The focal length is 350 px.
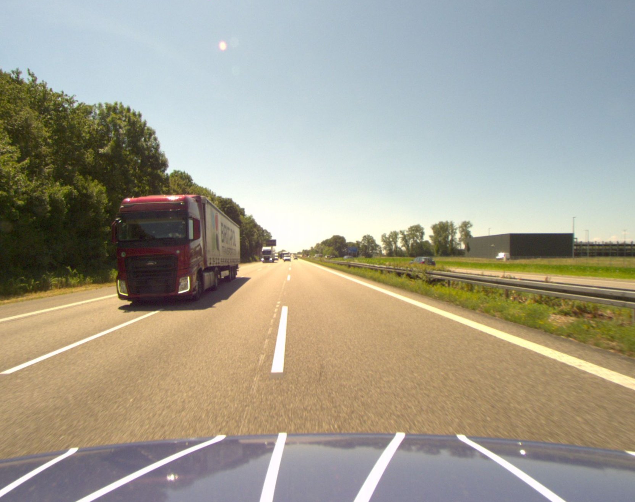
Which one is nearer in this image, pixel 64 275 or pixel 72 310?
pixel 72 310

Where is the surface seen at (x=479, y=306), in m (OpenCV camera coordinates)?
(4.49, 1.57, 10.35)

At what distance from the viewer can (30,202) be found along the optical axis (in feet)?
57.7

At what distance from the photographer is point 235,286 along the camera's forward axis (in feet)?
62.1

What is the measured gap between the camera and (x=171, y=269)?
10.8 metres

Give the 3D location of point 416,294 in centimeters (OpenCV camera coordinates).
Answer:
(368, 169, 1386)

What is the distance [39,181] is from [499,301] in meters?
23.3

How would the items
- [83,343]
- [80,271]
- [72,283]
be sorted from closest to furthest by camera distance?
[83,343]
[72,283]
[80,271]

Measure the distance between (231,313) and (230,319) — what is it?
1201mm

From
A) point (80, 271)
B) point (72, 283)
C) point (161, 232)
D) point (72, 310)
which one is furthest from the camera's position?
point (80, 271)

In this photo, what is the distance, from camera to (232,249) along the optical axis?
21.4 meters

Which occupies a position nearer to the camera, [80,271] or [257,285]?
[257,285]

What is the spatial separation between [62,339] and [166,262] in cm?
426

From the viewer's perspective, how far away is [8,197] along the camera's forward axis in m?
15.2

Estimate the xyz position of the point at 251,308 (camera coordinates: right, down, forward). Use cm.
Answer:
(-217, 183, 1085)

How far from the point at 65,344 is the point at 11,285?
13.8 meters

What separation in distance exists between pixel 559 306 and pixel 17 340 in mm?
12669

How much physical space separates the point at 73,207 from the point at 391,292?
76.1 ft

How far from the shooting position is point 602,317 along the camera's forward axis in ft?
29.3

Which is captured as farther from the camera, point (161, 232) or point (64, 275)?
point (64, 275)

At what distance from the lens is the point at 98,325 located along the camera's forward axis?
325 inches

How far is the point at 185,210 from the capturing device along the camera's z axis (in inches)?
443

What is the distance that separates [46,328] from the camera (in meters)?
7.90
